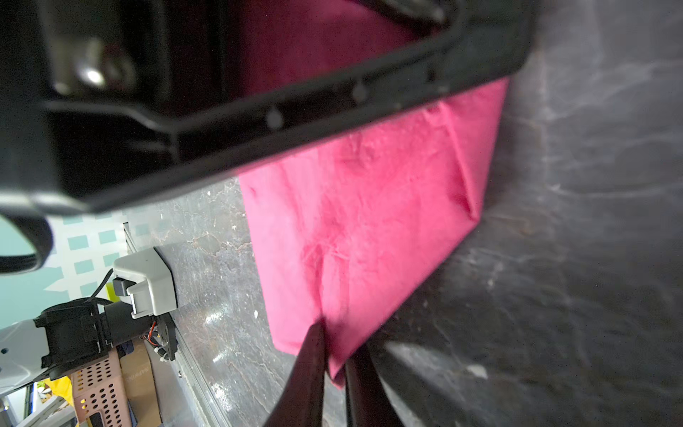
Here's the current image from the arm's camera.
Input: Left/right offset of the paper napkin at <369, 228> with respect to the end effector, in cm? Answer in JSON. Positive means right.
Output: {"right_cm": 1.2}
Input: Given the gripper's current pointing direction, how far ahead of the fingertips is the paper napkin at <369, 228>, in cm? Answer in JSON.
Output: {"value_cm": 0.5}
